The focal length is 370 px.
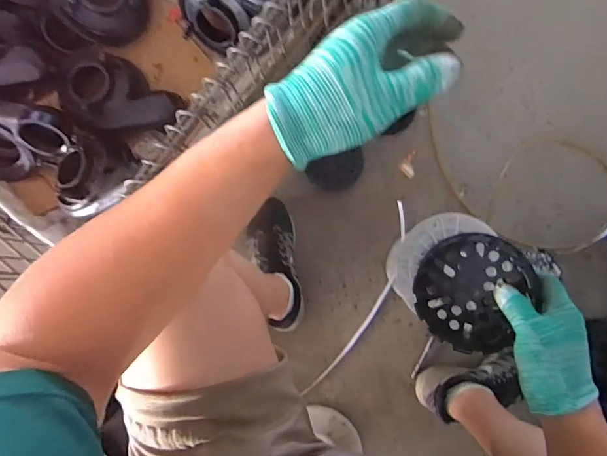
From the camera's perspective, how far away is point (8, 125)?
2.043 ft

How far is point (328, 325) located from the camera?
821mm

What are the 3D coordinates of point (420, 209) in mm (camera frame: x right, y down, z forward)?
(269, -42, 812)

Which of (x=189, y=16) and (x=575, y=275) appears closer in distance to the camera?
(x=189, y=16)

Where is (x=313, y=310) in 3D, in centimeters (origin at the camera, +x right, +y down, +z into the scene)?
(2.6, 18.6, 82.9)

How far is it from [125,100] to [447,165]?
0.71 m

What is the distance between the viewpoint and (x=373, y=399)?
2.635 ft

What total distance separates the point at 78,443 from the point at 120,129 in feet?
1.95

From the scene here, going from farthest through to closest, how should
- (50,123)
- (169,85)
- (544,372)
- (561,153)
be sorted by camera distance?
(561,153) → (169,85) → (50,123) → (544,372)

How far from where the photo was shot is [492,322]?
398 millimetres

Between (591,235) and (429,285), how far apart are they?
0.58 metres

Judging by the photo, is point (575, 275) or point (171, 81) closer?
point (171, 81)

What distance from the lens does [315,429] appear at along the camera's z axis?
781 millimetres

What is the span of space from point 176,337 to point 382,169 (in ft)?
2.02

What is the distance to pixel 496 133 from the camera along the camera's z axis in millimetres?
851

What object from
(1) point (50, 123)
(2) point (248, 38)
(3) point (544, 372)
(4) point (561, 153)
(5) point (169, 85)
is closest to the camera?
(3) point (544, 372)

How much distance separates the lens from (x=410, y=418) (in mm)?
777

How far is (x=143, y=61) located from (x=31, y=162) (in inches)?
10.40

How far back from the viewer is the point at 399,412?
0.79 meters

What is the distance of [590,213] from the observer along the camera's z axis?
0.77 metres

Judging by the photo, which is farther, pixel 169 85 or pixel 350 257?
pixel 350 257

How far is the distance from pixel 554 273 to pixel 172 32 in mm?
939

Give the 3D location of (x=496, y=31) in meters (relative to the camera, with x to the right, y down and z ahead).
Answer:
(0.451, -0.457, 0.813)
